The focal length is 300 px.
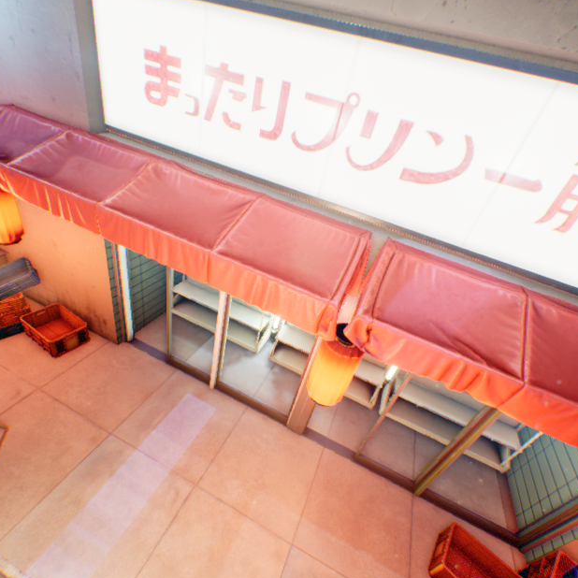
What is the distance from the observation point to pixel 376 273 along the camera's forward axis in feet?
8.65

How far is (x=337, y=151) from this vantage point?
3024mm

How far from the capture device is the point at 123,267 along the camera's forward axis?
5095 millimetres

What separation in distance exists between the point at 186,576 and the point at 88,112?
561cm

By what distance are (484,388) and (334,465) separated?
342 centimetres

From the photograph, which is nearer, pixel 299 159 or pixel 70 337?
pixel 299 159

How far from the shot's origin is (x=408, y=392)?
5.59 meters

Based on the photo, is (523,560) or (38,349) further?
(38,349)

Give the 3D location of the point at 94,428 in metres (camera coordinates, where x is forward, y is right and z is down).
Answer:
(4.51, -2.91, 2.10)

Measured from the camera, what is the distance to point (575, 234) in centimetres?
258

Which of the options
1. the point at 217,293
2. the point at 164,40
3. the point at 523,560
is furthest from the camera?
the point at 217,293

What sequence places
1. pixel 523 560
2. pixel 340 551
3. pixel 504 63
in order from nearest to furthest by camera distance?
pixel 504 63 < pixel 340 551 < pixel 523 560

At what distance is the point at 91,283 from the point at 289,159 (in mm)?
4249

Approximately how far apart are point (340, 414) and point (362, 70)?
5256 millimetres

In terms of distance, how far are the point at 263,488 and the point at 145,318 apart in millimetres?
4004

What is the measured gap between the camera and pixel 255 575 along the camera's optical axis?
11.6ft

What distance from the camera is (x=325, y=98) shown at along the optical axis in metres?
2.86

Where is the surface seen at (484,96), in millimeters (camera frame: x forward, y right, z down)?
(2422, 1585, -1557)

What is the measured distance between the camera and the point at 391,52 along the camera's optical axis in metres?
2.52

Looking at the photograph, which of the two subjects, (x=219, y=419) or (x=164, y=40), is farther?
(x=219, y=419)

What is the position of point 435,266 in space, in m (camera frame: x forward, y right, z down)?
(2.72, 1.34, -0.21)

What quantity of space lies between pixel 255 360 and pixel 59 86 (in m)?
5.19

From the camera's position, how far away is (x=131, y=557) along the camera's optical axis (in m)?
3.45
